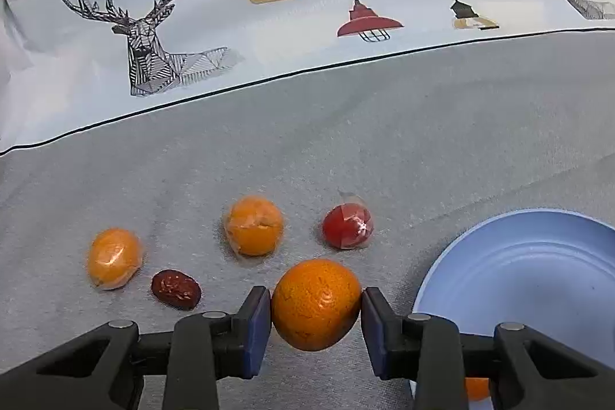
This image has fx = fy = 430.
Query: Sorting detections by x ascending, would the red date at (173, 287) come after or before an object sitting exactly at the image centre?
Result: Before.
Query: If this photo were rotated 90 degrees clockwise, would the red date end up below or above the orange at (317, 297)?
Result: Above.
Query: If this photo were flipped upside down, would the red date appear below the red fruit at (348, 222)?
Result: No.
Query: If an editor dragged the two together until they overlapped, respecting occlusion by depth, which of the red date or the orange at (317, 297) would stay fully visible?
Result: The orange.
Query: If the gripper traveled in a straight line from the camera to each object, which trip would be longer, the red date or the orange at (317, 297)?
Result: The red date.
